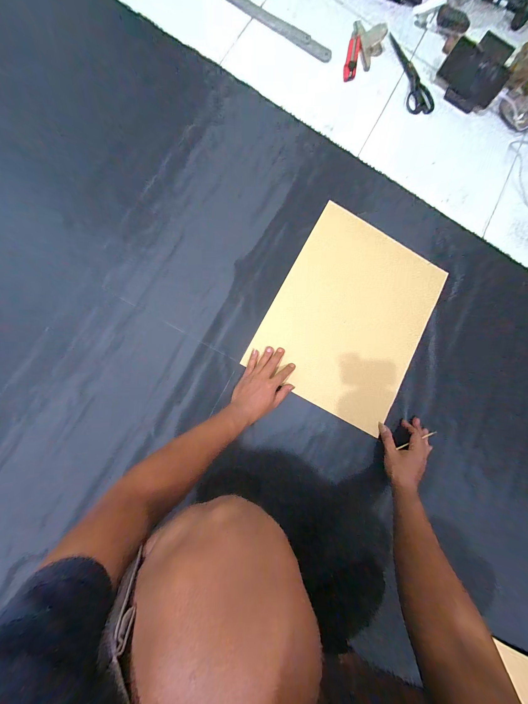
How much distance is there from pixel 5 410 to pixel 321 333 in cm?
65.1

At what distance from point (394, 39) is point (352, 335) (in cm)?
80.6

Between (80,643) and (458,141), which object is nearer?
(80,643)

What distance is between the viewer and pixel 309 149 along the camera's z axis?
0.575 m

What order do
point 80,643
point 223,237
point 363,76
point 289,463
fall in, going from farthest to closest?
1. point 363,76
2. point 223,237
3. point 289,463
4. point 80,643

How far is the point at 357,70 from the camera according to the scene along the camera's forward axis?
24.41 inches

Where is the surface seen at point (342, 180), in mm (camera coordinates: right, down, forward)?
(195, -430, 600)

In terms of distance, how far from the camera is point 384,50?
0.632 metres

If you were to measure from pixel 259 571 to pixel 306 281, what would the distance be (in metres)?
0.512

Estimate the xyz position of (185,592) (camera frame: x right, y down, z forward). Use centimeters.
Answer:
(-4.4, 13.4, 13.4)

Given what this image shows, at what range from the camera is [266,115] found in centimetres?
56.7

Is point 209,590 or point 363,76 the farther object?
point 363,76

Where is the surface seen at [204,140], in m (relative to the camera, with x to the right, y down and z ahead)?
(-0.137, -0.484, 0.550)

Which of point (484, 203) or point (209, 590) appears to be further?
point (484, 203)

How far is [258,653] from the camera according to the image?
0.387 feet

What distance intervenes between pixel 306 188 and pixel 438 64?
519mm

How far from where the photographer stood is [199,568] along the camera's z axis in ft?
0.469

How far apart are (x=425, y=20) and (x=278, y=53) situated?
0.454 metres

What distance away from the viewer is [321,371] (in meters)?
0.550

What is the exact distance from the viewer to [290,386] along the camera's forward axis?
1.693 ft

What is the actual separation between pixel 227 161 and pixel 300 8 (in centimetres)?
46.2

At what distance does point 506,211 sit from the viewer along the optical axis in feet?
2.097

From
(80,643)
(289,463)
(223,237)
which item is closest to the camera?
(80,643)
